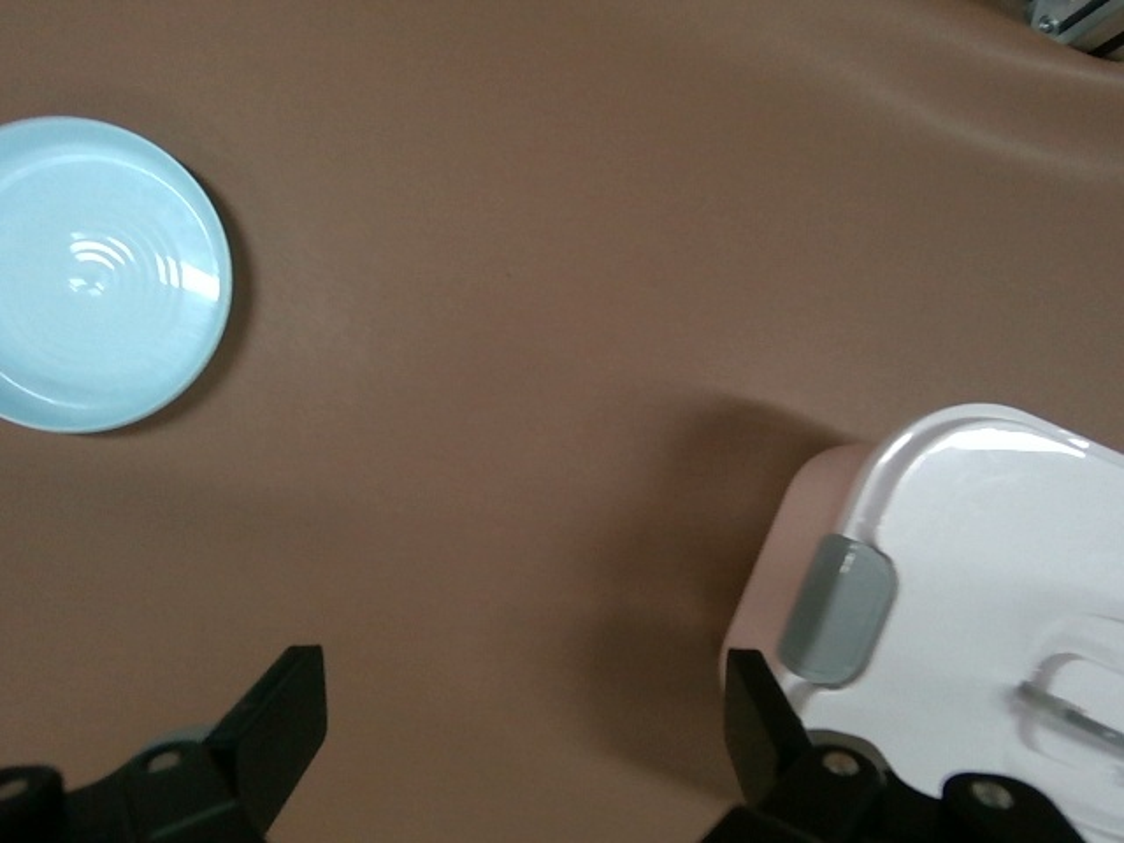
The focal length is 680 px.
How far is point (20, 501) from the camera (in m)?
0.416
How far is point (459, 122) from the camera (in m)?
0.435
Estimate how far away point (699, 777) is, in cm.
45.5
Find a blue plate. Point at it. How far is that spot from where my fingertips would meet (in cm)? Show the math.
Where the fingertips would meet: at (524, 686), depth ≈ 16.4 cm
Blue plate: at (115, 253), depth ≈ 41.2 cm
Forward = object depth - fingertip depth = 41.2 - 16.4 = 24.8 cm
Right of the fingertips ≈ -26.6 cm
Down from the fingertips ≈ -16.9 cm
Straight-line distance = sqrt(forward^2 + right^2 + down^2) = sqrt(24.8^2 + (-26.6)^2 + (-16.9)^2) = 40.1 cm
